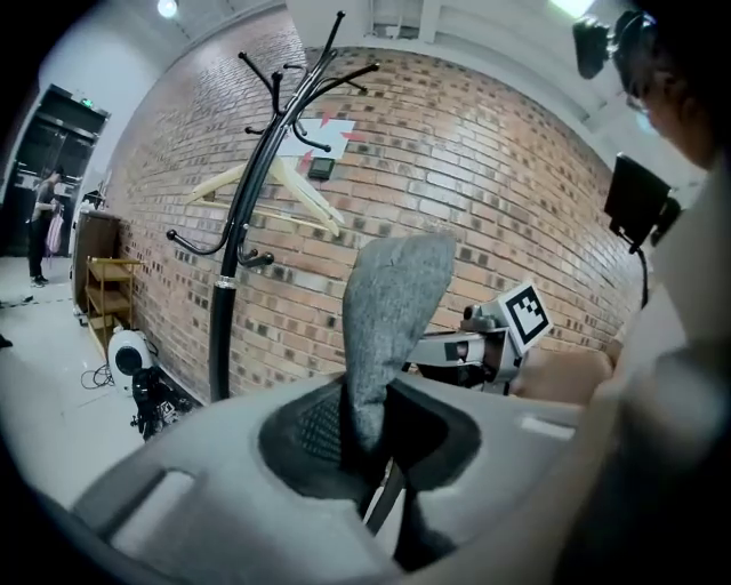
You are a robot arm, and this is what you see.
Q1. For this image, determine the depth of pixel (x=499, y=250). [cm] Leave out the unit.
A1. 54.2

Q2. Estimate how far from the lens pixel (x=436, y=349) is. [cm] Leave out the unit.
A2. 16.6

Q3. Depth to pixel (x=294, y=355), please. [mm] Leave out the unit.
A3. 616

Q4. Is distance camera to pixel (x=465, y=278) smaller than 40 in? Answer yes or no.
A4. yes

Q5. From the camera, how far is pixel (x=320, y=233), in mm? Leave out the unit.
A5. 578

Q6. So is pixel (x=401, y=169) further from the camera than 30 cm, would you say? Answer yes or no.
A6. yes

